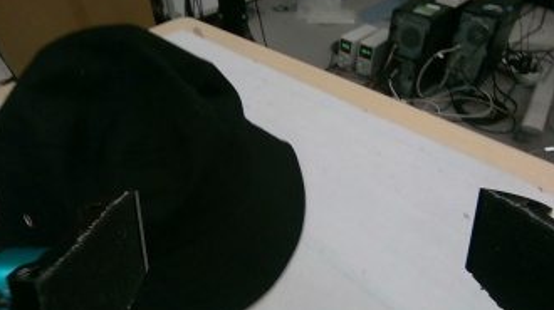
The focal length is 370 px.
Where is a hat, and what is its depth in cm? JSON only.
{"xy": [120, 119], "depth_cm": 24.8}
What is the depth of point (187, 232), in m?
0.261
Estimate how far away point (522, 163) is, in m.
0.381
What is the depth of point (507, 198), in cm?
8.1
